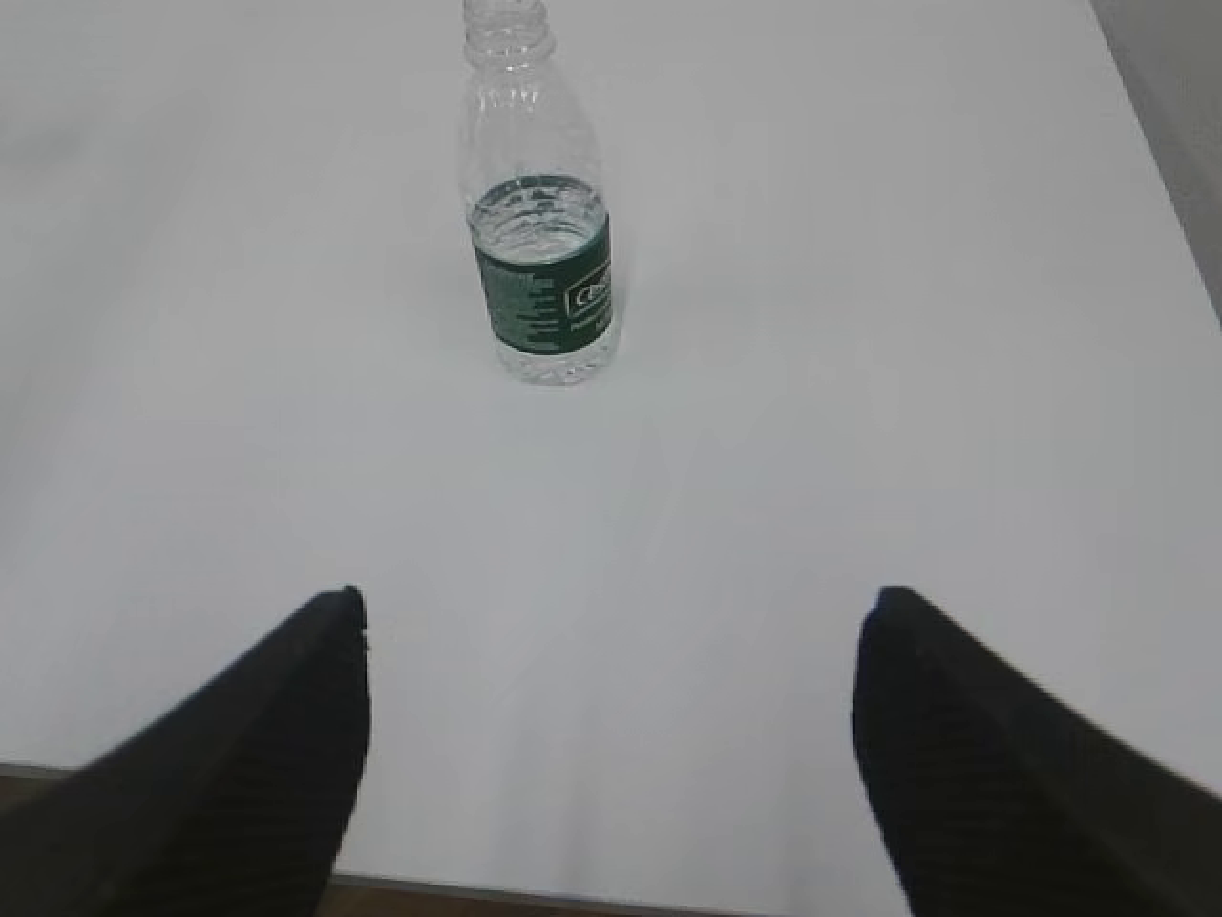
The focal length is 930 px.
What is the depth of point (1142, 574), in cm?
36.7
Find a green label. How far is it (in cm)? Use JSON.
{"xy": [548, 310], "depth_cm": 39.9}
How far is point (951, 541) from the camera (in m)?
0.380
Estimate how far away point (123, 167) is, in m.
0.567
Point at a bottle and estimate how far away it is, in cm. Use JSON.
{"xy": [527, 144], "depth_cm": 35.9}
